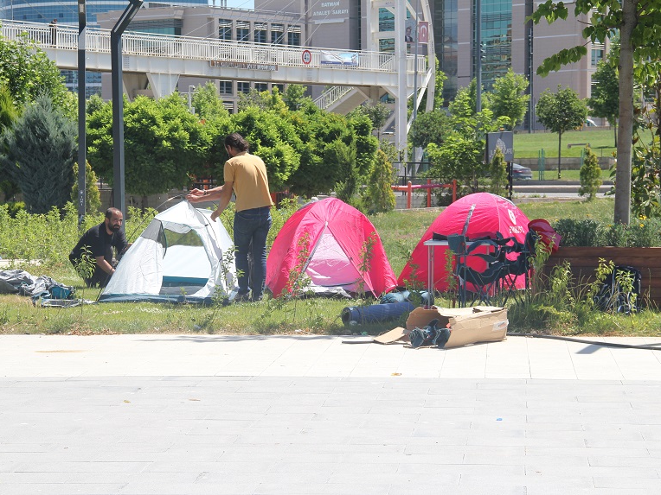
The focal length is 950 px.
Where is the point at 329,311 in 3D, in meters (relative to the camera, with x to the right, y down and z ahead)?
(-0.01, 0.70, 10.27)

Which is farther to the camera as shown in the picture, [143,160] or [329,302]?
[143,160]

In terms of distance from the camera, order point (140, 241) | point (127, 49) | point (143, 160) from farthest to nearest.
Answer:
1. point (127, 49)
2. point (143, 160)
3. point (140, 241)

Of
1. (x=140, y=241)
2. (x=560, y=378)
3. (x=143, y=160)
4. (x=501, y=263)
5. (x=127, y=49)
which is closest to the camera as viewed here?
(x=560, y=378)

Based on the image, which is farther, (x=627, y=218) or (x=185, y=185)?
(x=185, y=185)

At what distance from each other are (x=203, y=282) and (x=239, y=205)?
1679mm

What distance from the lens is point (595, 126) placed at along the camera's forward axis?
78909 mm

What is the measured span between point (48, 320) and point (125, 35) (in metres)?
30.5

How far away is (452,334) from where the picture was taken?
27.0ft

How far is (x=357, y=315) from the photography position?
940 centimetres

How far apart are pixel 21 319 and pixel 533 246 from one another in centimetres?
527

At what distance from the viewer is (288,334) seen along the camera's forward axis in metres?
9.19

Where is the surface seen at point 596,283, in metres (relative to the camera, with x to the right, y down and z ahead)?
(2.64, 0.36, 9.33)

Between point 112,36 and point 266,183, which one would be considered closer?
point 266,183

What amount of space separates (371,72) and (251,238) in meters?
34.9

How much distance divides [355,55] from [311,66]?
2.75 metres

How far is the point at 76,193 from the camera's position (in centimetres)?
2278

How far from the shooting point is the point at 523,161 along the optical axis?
5146 cm

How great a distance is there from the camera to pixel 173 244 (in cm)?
1218

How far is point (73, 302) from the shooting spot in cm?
1060

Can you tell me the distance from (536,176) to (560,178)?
10.4 feet

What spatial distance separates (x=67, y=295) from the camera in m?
11.0

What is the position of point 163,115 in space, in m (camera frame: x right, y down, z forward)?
(-4.93, -3.90, 27.92)
